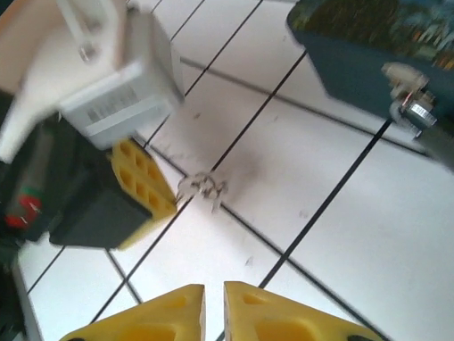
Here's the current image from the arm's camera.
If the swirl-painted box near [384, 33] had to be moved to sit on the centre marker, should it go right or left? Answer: left
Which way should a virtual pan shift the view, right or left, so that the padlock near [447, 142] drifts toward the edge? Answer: left
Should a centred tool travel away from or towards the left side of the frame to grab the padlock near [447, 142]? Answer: away from
